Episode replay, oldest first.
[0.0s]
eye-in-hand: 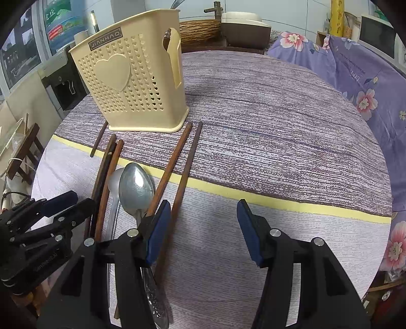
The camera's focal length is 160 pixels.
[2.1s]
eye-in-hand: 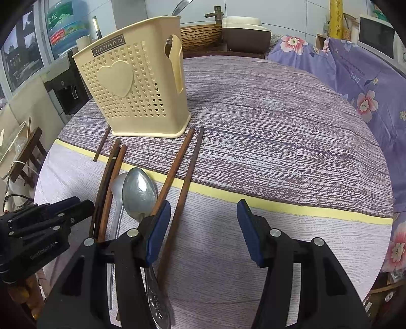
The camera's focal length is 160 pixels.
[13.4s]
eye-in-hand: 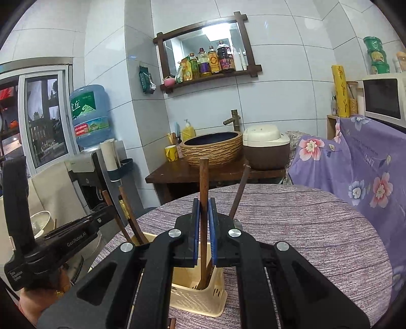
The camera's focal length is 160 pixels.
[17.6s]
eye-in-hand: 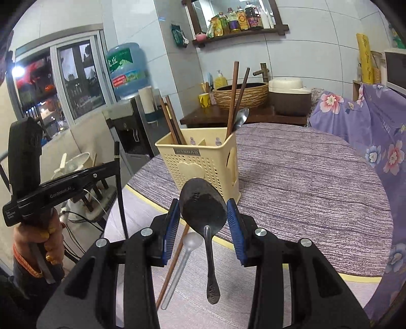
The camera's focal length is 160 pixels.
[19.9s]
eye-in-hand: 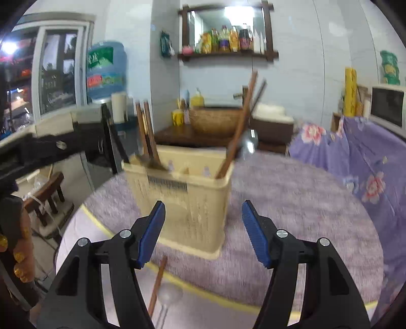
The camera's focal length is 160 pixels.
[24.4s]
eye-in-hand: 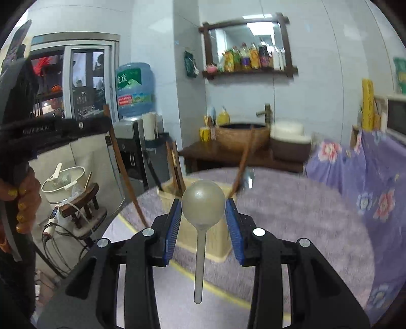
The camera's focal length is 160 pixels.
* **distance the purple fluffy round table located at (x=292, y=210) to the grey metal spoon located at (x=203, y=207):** 401 mm
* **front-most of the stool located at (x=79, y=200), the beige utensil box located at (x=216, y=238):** The beige utensil box
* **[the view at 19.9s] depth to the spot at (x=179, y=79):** 1153 mm
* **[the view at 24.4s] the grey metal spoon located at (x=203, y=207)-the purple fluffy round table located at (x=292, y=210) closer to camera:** The grey metal spoon
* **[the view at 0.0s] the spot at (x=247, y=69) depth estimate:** 333 mm
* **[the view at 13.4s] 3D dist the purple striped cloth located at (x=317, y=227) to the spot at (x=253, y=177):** 427 mm
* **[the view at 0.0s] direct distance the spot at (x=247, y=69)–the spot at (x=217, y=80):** 111 mm
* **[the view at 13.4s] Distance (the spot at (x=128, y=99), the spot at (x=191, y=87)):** 496 mm
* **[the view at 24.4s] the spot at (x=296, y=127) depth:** 665 mm
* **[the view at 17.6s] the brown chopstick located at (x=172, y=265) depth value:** 222 mm
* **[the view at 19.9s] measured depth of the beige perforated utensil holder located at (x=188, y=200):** 171 mm
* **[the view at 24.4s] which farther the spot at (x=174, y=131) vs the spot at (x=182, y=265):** The spot at (x=174, y=131)
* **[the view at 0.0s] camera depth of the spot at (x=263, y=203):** 134 mm
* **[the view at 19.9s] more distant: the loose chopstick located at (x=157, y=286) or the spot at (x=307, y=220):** The spot at (x=307, y=220)
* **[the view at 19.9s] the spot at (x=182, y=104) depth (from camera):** 1180 mm
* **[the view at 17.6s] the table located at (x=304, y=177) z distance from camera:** 320 mm
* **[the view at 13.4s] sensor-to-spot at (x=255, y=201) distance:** 486 mm
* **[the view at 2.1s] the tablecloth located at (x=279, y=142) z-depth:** 186 mm
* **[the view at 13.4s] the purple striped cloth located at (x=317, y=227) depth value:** 295 mm
